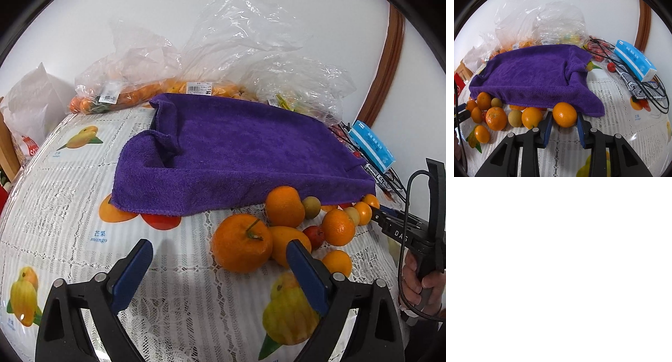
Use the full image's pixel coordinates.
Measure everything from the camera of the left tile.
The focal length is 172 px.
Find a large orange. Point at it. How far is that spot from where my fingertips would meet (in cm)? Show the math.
Where the fingertips would meet: at (219, 238), depth ≈ 13.1 cm
Large orange: at (241, 242), depth ≈ 10.4 cm
Ahead = object depth − fingertip depth = 10.4 − 13.1 = -2.7 cm
Right of the fingertips ≈ 1.4 cm
Down from the fingertips ≈ -0.4 cm
Distance = √(ahead² + right² + down²) = √((-2.7)² + 1.4² + (-0.4)²) = 3.1 cm
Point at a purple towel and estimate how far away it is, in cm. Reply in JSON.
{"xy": [237, 159], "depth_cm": 20.8}
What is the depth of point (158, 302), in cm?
9.7
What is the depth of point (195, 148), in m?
0.209
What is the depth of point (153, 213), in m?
0.139
